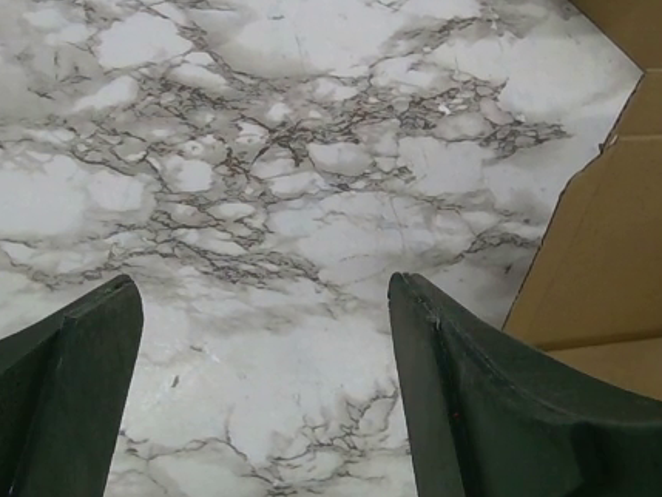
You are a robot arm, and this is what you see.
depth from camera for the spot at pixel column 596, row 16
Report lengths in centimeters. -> 45.0 centimeters
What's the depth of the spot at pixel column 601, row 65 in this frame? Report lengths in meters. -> 0.445 meters
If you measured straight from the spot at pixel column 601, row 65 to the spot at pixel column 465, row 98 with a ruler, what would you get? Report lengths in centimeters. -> 11.7 centimeters
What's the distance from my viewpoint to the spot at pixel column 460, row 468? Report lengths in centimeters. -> 9.5 centimeters
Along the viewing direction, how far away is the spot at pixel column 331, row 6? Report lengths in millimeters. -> 408 millimeters
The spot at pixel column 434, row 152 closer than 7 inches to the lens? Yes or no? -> No
